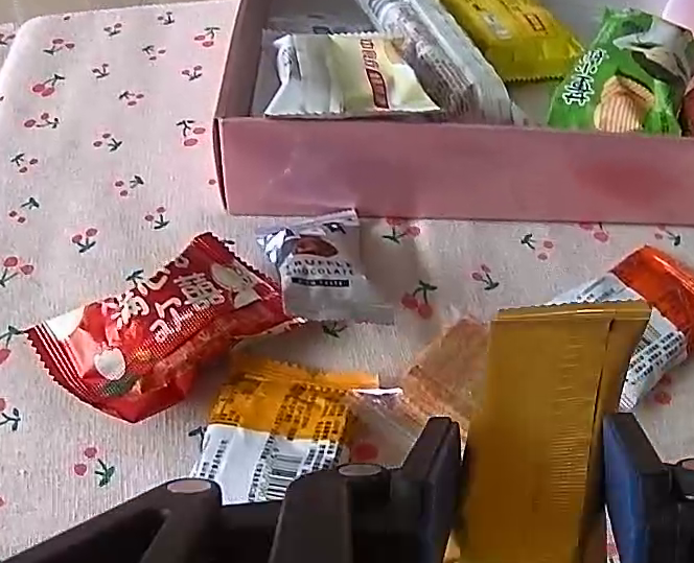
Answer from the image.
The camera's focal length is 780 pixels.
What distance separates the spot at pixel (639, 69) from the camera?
29.9 cm

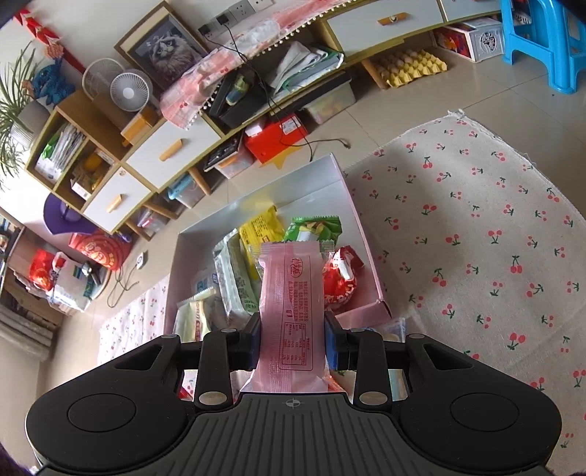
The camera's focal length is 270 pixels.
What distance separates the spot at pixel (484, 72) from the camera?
69.2 cm

